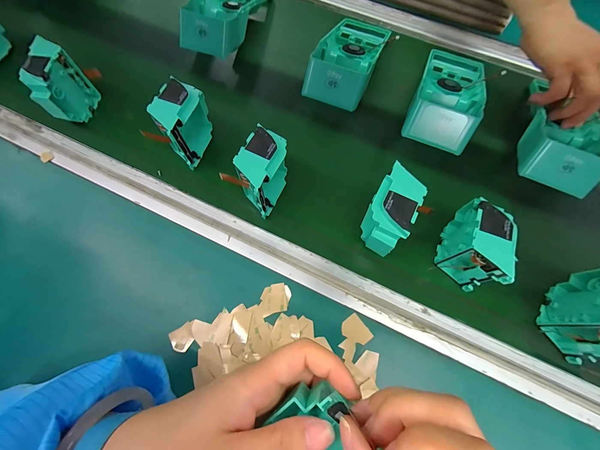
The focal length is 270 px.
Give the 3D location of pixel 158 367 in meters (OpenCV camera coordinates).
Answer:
(-0.114, 0.115, 0.221)

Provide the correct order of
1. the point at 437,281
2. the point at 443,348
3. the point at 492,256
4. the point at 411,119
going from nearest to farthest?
1. the point at 492,256
2. the point at 443,348
3. the point at 437,281
4. the point at 411,119

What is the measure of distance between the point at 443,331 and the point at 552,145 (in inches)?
9.60

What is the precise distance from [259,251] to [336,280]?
9.2cm

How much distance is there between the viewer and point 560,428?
25.7cm

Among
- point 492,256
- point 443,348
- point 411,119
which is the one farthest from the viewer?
point 411,119

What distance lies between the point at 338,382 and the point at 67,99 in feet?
1.461

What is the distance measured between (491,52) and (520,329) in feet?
1.342

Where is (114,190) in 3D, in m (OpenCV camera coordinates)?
(-0.232, -0.044, 0.341)

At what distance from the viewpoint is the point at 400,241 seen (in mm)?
324

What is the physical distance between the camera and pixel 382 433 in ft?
0.417

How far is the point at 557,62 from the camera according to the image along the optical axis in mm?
306

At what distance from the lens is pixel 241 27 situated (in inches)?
15.84

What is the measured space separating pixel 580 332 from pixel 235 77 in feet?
1.703

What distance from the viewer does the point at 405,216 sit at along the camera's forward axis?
25.4cm

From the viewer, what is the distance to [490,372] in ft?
0.891

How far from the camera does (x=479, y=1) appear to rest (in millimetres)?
415

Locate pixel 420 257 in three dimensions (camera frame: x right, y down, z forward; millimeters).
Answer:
(140, 38, 317)

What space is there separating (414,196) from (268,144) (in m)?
0.154

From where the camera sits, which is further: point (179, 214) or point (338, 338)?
point (179, 214)

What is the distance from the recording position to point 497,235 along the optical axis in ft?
0.811

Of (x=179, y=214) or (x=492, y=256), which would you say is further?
(x=179, y=214)

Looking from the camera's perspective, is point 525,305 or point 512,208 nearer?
point 525,305
